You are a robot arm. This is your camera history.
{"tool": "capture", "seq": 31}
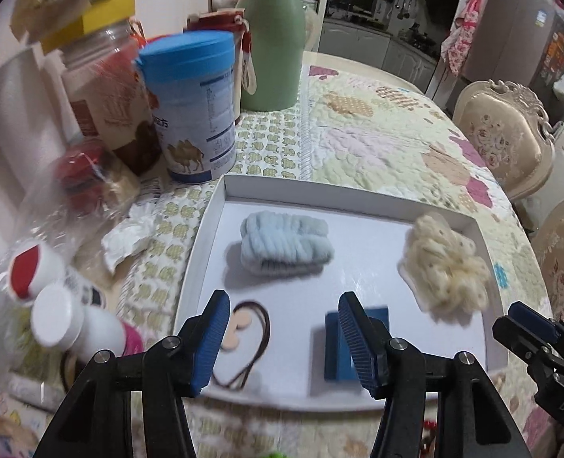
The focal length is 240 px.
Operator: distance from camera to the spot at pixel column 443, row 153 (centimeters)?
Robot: roughly 40.2 centimetres
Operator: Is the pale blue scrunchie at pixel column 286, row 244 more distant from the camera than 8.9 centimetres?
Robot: yes
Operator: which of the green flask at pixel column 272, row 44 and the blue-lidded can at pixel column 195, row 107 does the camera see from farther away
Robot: the green flask
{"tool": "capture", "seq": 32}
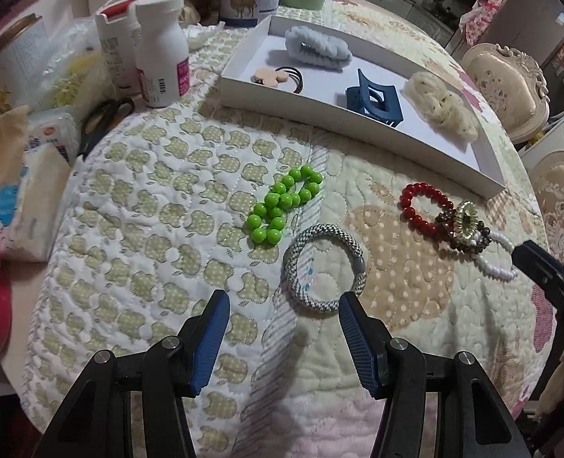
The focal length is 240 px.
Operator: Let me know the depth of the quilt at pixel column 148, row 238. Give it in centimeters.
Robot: roughly 14.5 centimetres
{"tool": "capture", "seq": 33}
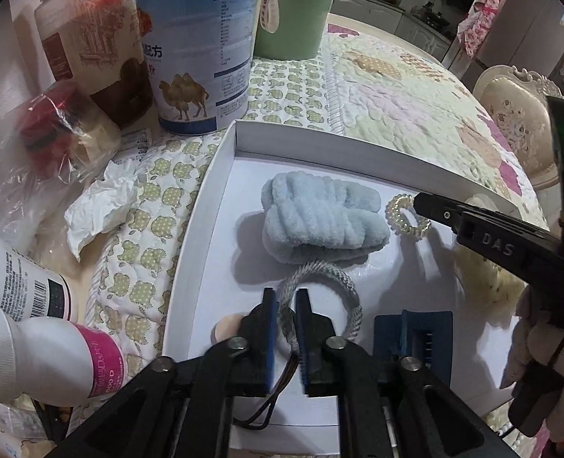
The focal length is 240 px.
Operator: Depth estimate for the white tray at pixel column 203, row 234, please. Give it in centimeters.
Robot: roughly 14.9 centimetres
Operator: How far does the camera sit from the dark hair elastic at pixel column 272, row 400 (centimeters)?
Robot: roughly 11.6 centimetres
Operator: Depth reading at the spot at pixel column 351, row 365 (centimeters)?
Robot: roughly 6.6 centimetres
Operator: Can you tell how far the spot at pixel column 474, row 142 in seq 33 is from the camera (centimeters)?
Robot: roughly 29.3 centimetres
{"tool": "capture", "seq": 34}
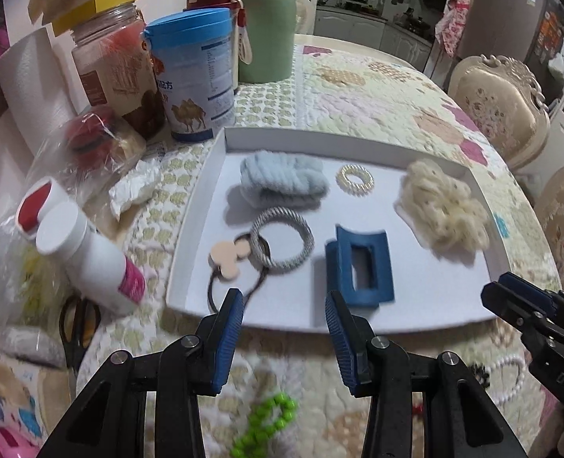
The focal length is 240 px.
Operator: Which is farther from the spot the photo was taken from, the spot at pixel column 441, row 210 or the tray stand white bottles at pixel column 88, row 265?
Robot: the spot at pixel column 441, row 210
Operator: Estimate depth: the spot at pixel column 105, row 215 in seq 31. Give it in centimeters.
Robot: roughly 20.8 centimetres
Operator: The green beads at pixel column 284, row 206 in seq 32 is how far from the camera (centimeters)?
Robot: roughly 16.2 centimetres
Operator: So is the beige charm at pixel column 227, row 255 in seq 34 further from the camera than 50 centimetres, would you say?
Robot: no
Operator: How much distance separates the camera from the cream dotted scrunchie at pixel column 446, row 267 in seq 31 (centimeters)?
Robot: roughly 21.5 centimetres
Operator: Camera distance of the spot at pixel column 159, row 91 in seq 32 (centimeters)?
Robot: roughly 17.2 centimetres
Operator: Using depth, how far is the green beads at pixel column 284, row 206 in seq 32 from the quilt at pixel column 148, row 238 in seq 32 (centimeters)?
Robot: roughly 9.5 centimetres
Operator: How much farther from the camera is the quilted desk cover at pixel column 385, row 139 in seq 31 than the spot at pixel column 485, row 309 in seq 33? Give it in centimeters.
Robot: 23.1 centimetres
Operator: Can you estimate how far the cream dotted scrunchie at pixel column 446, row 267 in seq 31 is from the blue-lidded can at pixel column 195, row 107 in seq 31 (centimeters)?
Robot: roughly 30.6 centimetres
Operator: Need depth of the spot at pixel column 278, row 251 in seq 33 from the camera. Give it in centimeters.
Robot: roughly 13.4 centimetres
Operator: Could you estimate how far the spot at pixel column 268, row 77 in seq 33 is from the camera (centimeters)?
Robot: roughly 26.8 centimetres
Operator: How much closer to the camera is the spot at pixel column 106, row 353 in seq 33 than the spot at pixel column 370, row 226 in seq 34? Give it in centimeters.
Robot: 13.6 centimetres
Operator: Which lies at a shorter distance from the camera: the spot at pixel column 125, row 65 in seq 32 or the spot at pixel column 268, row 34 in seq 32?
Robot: the spot at pixel column 125, row 65 in seq 32
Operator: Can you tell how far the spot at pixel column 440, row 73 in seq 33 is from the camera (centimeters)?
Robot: roughly 43.9 centimetres
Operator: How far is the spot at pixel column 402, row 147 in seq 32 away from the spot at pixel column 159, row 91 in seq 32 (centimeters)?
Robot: roughly 22.6 centimetres
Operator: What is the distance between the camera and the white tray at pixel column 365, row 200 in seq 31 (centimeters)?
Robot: roughly 26.6 centimetres
